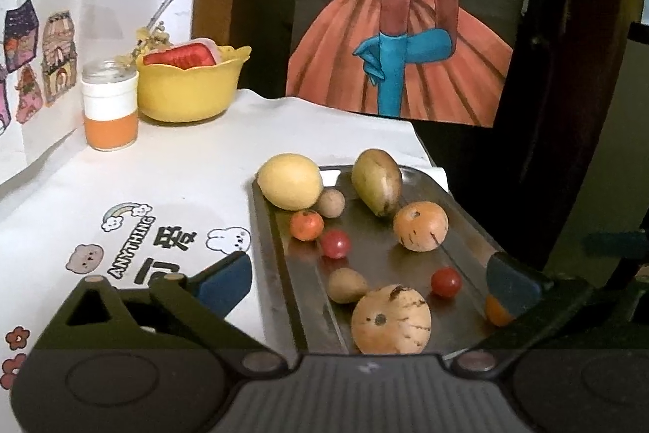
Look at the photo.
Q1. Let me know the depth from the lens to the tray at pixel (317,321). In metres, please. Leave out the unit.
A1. 0.235

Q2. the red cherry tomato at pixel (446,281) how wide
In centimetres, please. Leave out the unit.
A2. 2.4

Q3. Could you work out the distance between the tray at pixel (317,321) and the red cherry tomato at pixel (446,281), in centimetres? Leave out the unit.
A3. 10.0

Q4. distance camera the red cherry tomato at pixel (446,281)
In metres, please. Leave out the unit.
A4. 0.264

